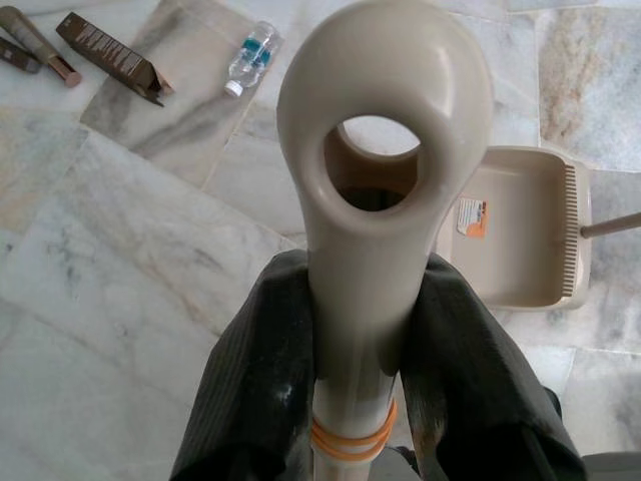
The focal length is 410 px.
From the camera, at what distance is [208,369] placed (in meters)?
0.061

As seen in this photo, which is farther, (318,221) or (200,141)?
(200,141)

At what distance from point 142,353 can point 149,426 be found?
0.116 m

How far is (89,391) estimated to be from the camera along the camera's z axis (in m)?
0.655

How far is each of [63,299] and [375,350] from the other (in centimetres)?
75.0

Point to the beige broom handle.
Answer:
(386, 129)

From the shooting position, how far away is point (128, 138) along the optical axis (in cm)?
70.5

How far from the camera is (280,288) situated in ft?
0.229

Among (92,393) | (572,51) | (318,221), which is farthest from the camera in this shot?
(572,51)

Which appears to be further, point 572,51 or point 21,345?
point 572,51

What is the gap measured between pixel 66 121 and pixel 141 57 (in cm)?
17.9

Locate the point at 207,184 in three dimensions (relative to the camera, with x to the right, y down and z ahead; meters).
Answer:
(-0.200, -0.095, 0.697)

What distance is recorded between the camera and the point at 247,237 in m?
0.688

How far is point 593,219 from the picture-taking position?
69.3cm

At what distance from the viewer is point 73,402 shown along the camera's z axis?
652 mm

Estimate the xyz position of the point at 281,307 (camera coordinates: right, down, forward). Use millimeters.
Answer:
(-7, 11, 66)

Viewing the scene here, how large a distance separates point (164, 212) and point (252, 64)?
0.294m

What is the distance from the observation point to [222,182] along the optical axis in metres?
0.697
